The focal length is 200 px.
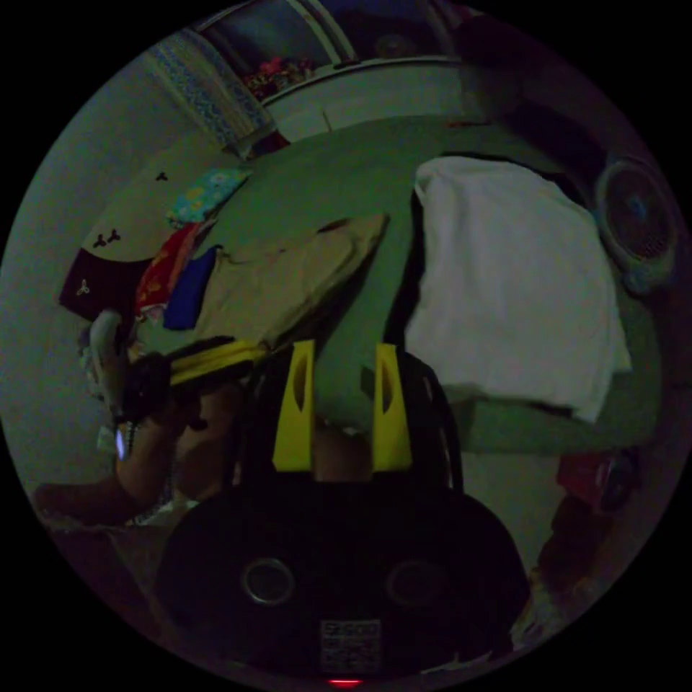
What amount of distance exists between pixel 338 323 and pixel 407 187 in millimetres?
440

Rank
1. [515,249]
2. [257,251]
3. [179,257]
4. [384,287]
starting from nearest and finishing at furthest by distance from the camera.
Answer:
[515,249] < [384,287] < [257,251] < [179,257]

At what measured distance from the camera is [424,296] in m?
0.208

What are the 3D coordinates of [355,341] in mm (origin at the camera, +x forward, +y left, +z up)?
(393, -14, 23)

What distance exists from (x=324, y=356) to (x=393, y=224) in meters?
0.348

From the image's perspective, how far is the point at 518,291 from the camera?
0.164 meters

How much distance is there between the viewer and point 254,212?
0.744 meters

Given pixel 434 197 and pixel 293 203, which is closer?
pixel 434 197

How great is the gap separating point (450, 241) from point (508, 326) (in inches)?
4.47

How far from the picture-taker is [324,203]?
1.788 ft

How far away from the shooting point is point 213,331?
589mm

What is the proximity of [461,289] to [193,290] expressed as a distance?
0.920 meters

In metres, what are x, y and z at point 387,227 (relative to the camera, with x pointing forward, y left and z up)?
(0.423, -0.094, 0.297)

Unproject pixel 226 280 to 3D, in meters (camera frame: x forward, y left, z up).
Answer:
(0.633, 0.439, 0.264)

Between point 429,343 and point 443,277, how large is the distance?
74 millimetres

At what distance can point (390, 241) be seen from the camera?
41.1 cm

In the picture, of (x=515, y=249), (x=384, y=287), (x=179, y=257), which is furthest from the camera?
(x=179, y=257)

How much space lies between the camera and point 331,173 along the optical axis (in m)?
0.611

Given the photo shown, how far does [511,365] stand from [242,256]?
31.84 inches

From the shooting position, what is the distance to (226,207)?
0.982 metres

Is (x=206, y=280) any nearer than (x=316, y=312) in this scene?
No

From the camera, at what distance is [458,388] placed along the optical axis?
0.193m

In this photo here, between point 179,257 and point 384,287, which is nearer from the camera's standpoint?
point 384,287
